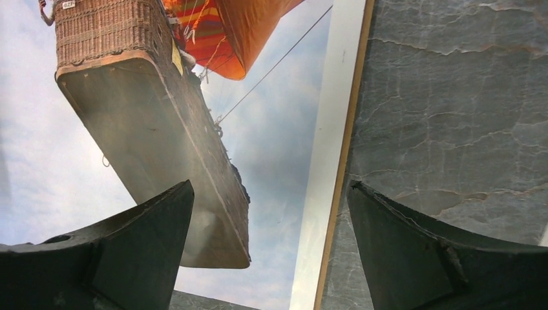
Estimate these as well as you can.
is the point at <82, 248> further away than 10 centimetres from cam

no

Let me check the distance from the point at <24, 165> to the point at <398, 178>. (Unit: cm)

Looks like 27.1 centimetres.

What is the direct line distance between the point at <82, 248> and the point at <167, 39>? (Unit: cm)

Around 14.0 centimetres, point to point.

Is it the case that the point at <218, 283> lies farther from the camera than the point at <398, 178>?

yes

What's the range from the camera to the point at <527, 235>? (Unit: cm)

It's roughly 15.8 centimetres from the lens.

How far back from the lens is the point at <410, 119>? (Unit: cm)

It's 15.4 centimetres away.

Nearer to camera: the point at <24, 165>, or the point at <167, 39>?

Should be the point at <167, 39>.

The point at <218, 283> and the point at <527, 235>: distance? (Unit: cm)

Estimated: 19.8 centimetres.

